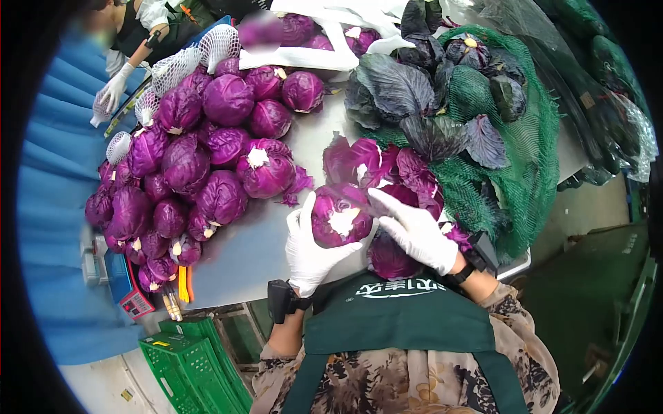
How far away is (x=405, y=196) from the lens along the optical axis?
39.6 centimetres

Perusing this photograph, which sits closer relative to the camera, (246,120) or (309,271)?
(309,271)

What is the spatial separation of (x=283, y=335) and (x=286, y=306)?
73 mm

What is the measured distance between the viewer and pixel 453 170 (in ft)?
1.250

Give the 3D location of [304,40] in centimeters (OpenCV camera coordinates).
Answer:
(-8.9, -40.8, 39.1)

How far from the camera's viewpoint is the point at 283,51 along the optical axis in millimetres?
370

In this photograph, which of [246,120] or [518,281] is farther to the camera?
[518,281]

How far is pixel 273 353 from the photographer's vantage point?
0.299 m

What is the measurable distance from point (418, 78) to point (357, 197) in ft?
0.841

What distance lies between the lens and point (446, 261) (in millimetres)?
290

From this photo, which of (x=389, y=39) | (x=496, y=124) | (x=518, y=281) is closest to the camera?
(x=389, y=39)

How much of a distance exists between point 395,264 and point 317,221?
0.175m

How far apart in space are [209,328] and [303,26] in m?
1.156

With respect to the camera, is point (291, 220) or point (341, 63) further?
point (341, 63)

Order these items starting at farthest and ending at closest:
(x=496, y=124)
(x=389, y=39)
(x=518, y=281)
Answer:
(x=518, y=281), (x=496, y=124), (x=389, y=39)

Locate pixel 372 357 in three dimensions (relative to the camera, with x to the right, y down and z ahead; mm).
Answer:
(32, 154, 178)

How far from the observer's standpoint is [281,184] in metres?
0.402

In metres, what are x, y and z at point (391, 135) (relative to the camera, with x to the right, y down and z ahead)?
(0.112, -0.163, 0.448)

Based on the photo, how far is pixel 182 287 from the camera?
0.448m

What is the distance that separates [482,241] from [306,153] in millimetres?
391

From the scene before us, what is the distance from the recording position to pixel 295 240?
0.348m

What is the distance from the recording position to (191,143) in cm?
31.6

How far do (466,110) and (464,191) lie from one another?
18.4 cm
